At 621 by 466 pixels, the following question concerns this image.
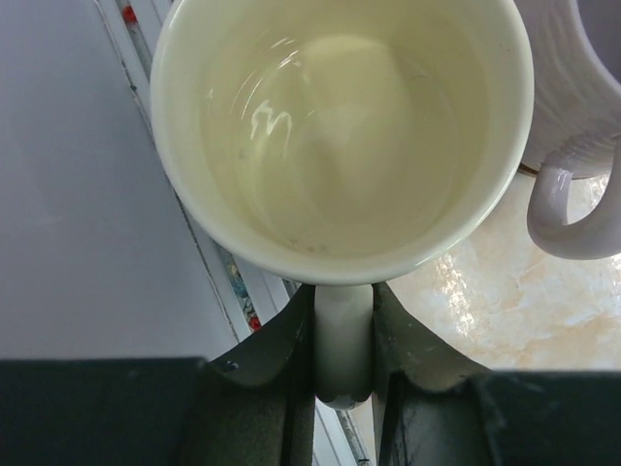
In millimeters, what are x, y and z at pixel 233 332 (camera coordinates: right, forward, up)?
(-50, 282, -66)

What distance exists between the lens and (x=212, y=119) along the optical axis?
11.8cm

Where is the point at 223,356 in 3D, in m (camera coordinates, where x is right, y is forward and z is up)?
(-0.016, 0.081, -0.023)

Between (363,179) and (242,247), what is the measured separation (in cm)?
5.1

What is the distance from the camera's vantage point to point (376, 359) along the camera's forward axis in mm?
106

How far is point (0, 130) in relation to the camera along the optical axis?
157mm

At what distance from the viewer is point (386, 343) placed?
0.090m

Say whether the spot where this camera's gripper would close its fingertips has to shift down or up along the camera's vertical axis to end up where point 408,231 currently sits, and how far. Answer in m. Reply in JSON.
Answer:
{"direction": "up", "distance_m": 0.020}

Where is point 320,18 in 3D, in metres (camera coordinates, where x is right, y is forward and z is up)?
(0.003, 0.123, 0.063)

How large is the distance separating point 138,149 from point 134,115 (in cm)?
2.5

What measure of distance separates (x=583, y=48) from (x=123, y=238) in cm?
20.0

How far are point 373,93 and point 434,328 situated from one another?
0.457 ft

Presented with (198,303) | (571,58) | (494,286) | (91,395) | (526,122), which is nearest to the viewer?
(91,395)

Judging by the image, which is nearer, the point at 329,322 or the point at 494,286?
the point at 329,322

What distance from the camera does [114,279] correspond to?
19.3 centimetres

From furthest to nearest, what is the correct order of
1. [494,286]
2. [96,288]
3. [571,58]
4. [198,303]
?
[198,303] > [494,286] > [96,288] > [571,58]

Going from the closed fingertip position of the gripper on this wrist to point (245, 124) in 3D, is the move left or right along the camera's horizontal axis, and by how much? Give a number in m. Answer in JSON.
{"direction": "left", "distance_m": 0.032}

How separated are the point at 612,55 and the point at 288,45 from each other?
0.550ft

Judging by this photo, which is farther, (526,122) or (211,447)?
(526,122)

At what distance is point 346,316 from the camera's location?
10.9 centimetres

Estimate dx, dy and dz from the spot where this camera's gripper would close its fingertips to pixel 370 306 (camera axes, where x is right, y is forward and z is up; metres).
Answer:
(0.003, -0.038, 0.000)

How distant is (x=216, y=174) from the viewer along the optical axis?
0.385 ft

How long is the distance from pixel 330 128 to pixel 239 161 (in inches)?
1.21

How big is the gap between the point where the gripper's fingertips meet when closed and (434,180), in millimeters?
50

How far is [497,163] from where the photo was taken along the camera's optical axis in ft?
0.315

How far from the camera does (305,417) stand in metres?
0.097
